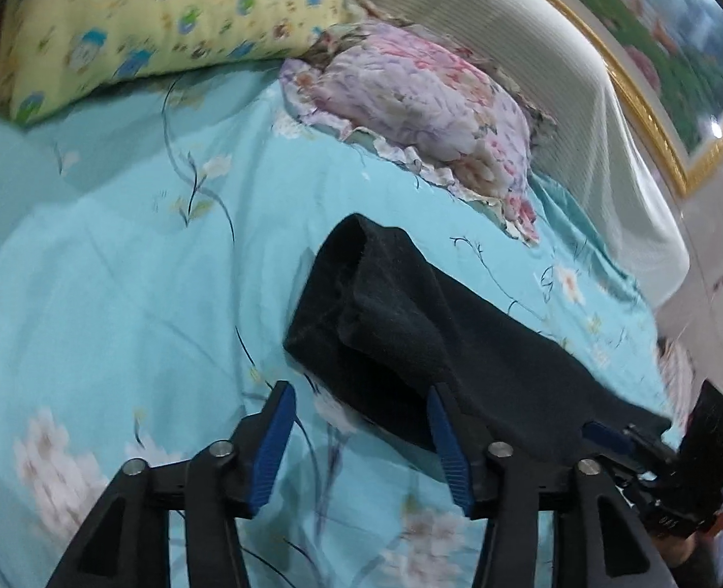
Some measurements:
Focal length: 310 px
the bedsheet at pixel [114, 281] distance from lens (m): 0.125
point [209, 428] observed depth (m): 0.118
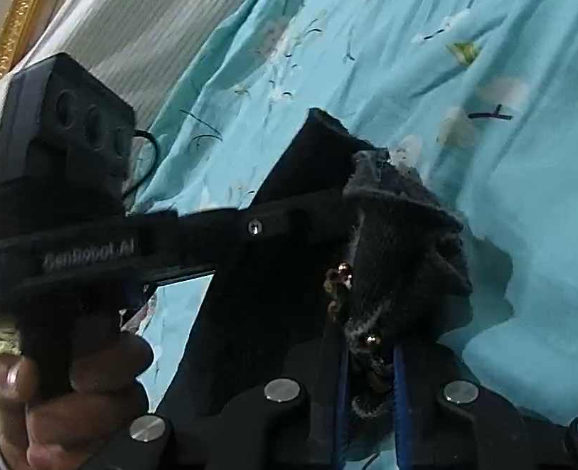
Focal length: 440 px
point [323, 232] distance from lens (m): 0.152
point [262, 136] observed depth (m): 0.374
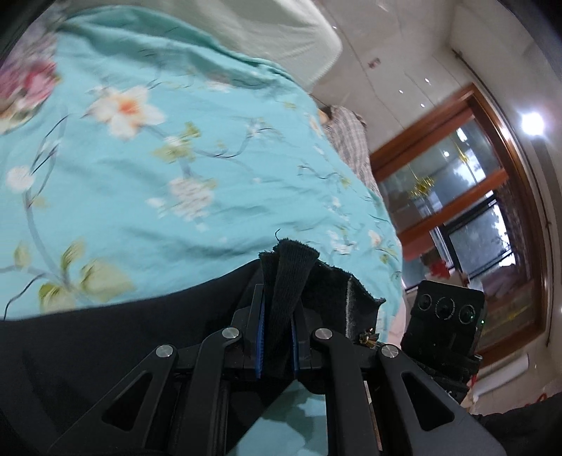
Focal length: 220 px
the floral sheet at pixel [158, 175] distance from lens (m): 0.193
point [173, 374] observed depth (m): 0.056
